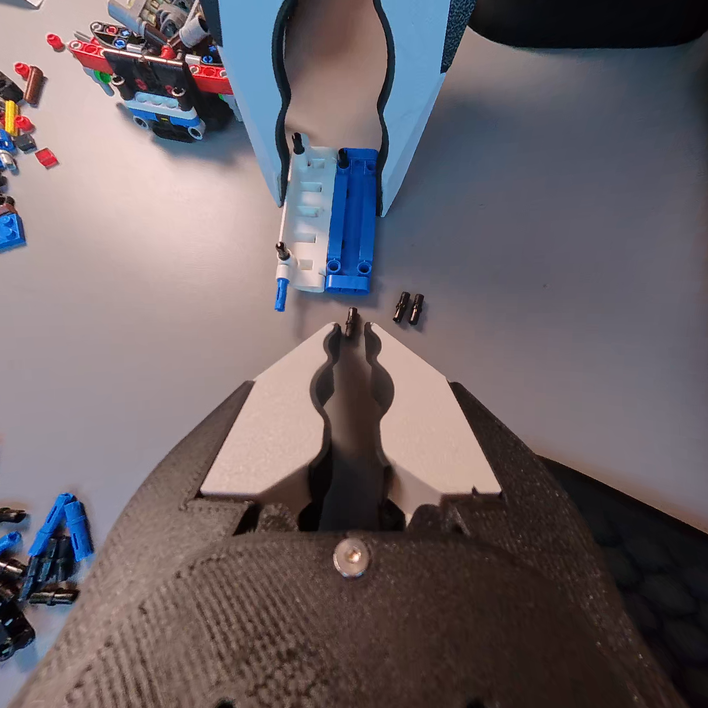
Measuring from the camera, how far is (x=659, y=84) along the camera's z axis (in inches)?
7.86

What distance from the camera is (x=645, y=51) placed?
20.6cm

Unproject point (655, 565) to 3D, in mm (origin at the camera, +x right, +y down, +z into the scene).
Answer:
(118, 83, 116)

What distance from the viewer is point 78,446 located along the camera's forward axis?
0.139 m

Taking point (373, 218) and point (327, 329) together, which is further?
point (373, 218)

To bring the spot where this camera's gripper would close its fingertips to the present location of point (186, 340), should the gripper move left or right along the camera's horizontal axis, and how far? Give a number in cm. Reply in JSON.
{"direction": "left", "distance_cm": 8.6}

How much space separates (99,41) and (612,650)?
0.990 feet

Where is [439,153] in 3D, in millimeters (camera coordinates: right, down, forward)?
(53, -123, 183)

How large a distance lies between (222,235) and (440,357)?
0.452 feet

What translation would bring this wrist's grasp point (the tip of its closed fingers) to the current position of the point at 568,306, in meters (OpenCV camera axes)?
(0.117, -0.011, 0.010)

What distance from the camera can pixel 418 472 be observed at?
6.8 cm

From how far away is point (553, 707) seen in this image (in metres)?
0.037

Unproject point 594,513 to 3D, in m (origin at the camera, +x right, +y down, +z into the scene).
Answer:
(0.098, 0.065, 0.121)

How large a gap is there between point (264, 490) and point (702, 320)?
0.236m

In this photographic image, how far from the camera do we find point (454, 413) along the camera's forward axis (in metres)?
0.084

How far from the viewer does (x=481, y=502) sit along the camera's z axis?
0.206 feet

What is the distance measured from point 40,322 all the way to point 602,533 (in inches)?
10.87

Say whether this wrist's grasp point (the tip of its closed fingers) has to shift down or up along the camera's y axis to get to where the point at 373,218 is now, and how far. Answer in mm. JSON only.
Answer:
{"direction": "up", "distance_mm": 61}

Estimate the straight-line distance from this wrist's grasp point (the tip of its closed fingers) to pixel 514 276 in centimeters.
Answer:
9.5

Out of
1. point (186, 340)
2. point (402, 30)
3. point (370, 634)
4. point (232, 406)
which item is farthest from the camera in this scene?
point (186, 340)

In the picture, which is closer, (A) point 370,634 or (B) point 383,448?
(A) point 370,634

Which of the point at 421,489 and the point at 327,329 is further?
the point at 327,329

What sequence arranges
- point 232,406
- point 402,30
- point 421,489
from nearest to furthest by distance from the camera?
point 421,489
point 232,406
point 402,30

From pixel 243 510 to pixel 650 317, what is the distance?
8.51 inches

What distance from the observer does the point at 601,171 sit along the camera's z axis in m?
0.183

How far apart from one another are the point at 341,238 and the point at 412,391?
4.08 inches

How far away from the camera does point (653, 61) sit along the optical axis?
20.4cm
